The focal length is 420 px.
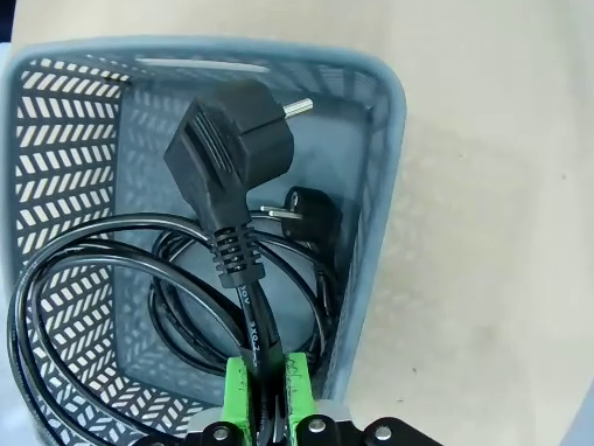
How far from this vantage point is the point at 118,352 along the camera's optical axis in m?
0.37

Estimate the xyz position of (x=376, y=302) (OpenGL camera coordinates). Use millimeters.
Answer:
(62, -61, -321)

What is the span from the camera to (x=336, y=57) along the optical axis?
0.543ft

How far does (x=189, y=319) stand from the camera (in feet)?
1.12

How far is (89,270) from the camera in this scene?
0.31 meters

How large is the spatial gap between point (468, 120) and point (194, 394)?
0.33 meters

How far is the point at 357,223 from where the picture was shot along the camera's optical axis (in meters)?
0.30

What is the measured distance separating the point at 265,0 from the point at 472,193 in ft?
0.68

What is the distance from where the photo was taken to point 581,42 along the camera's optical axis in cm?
24.8

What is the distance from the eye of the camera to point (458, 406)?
0.33 meters

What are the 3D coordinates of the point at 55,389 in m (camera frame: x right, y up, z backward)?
(-0.192, -0.131, -0.280)

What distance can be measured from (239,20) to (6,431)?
2.52 m

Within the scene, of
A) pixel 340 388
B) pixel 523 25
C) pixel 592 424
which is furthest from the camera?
pixel 592 424

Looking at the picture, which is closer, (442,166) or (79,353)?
(442,166)

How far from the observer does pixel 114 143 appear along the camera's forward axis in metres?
0.32

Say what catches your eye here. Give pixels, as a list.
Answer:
- black cable (250, 316)

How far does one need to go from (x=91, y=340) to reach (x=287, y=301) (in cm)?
17.4

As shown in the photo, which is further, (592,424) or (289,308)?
(592,424)
